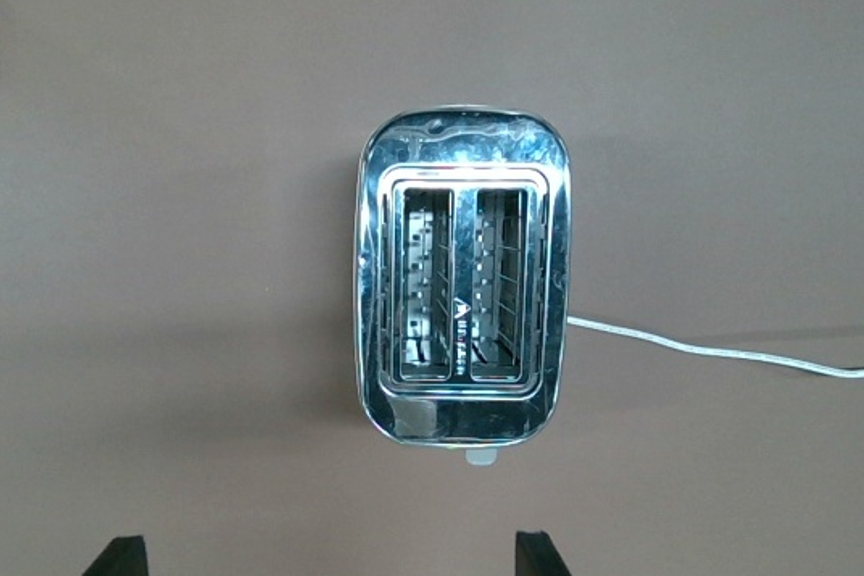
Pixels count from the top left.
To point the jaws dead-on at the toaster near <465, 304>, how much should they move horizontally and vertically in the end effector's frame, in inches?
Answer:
Right: 3.2 in, up: 1.4 in.
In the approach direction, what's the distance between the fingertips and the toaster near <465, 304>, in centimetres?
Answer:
30.2 cm.
